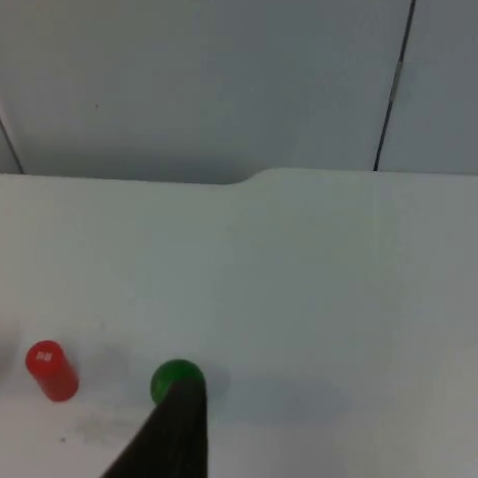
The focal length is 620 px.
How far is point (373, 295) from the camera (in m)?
0.591
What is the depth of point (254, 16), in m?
0.533
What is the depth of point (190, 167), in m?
0.703
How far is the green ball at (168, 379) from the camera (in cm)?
48.9
